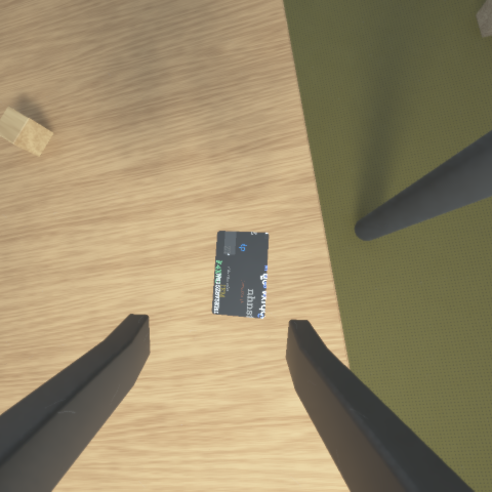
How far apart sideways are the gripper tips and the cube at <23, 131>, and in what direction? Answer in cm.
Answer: 22.8 centimetres left
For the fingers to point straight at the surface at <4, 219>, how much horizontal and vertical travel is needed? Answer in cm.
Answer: 27.4 centimetres left, 2.8 centimetres up
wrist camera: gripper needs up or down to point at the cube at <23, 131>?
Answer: Up
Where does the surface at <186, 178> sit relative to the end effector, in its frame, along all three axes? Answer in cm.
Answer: 4.6 centimetres left, 7.6 centimetres up, 18.8 centimetres forward
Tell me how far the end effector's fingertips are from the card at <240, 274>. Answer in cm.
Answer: 14.6 centimetres
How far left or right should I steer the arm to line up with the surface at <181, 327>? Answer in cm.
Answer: 4.7 centimetres left
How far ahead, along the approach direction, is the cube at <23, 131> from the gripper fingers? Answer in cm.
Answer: 20.4 centimetres
